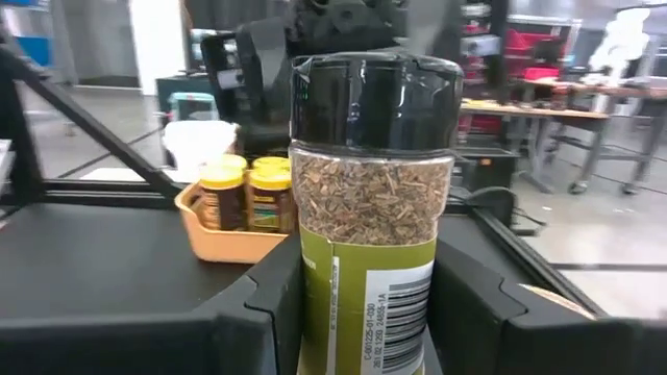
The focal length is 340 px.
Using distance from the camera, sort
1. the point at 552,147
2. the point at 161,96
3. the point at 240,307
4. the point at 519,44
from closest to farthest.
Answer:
the point at 240,307, the point at 161,96, the point at 552,147, the point at 519,44

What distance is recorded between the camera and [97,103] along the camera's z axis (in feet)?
14.31

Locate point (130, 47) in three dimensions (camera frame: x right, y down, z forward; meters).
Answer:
(-2.654, -1.826, 4.323)

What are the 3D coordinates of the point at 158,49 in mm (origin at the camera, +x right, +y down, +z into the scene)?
(-2269, -1783, 4290)

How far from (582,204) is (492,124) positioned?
5.011 ft

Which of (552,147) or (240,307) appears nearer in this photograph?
(240,307)

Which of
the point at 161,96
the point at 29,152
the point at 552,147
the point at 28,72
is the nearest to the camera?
the point at 28,72

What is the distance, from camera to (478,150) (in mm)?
2475

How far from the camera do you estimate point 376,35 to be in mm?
203

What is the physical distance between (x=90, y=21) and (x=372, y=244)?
5498 mm

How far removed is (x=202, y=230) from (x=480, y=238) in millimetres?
395

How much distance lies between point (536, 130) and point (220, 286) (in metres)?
3.96

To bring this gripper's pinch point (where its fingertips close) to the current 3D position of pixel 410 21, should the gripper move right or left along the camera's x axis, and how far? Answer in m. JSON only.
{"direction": "right", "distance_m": 0.029}

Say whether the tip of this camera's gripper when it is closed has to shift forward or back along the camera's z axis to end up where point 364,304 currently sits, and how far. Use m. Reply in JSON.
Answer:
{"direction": "back", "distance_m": 0.030}

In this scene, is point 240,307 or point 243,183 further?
point 243,183

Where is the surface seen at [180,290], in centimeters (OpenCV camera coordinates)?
(-16.9, 11.1, 36.6)

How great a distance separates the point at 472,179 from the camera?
2.29 meters

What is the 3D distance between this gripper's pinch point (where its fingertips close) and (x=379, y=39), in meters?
0.14

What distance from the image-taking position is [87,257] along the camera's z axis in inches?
16.10

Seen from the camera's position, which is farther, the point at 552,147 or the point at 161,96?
the point at 552,147

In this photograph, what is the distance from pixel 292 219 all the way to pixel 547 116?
3376mm

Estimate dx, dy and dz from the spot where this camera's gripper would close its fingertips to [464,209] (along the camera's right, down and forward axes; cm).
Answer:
(21.2, 1.9, 47.5)

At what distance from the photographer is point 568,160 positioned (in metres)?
3.88

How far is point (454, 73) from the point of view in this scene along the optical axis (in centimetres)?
7.5

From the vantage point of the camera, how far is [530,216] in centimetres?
272.1

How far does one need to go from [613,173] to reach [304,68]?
4620 millimetres

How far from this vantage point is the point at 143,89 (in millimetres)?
4540
